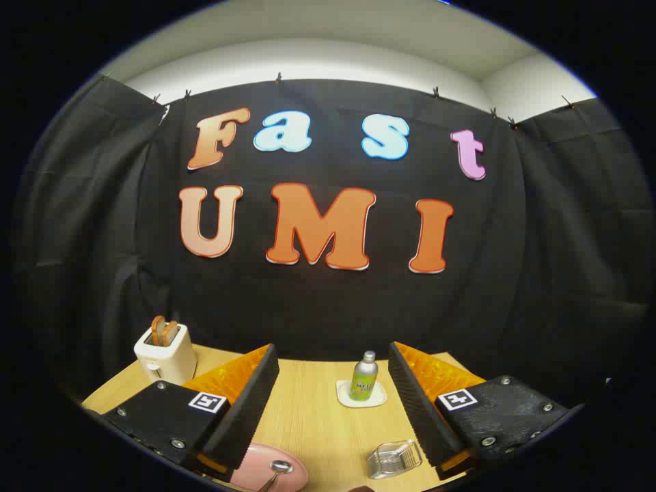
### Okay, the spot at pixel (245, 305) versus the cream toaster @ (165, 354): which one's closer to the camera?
The cream toaster @ (165, 354)

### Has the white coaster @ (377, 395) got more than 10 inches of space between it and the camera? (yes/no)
Yes

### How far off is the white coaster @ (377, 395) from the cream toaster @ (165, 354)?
Around 22.8 inches

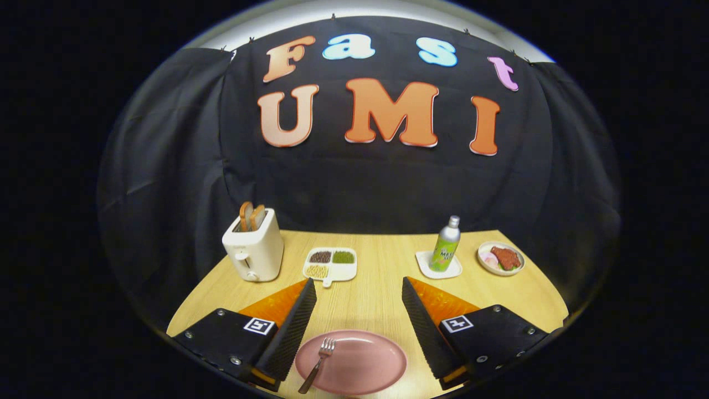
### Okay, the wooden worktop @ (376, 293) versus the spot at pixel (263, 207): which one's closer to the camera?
The wooden worktop @ (376, 293)

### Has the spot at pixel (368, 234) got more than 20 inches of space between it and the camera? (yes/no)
Yes

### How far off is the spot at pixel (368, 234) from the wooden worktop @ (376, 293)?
Around 16.6 inches

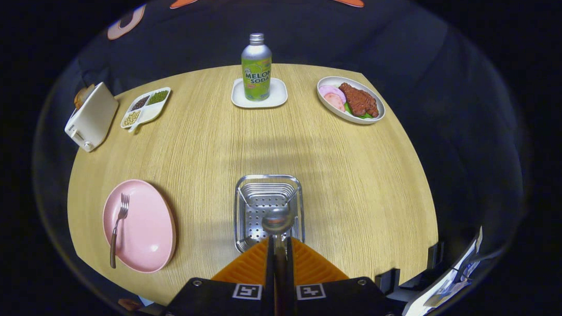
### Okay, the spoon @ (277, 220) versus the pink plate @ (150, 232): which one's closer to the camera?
The spoon

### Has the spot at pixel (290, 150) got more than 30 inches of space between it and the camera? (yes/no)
No

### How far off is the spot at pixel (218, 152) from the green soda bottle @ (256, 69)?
Around 8.3 inches

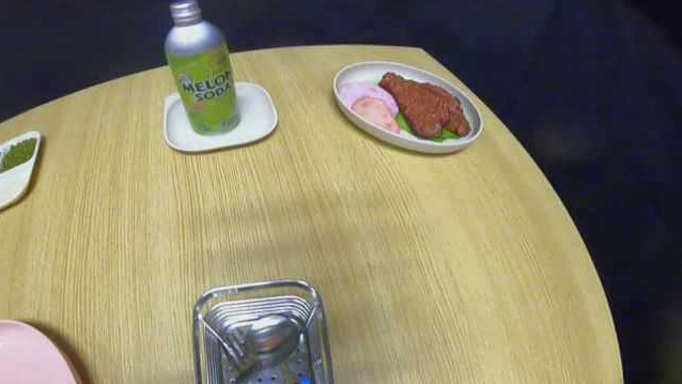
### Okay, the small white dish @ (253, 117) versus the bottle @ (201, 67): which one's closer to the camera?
The bottle

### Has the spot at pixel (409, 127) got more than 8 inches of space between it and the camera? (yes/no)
Yes

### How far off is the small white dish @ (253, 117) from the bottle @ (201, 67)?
Around 4.9 inches

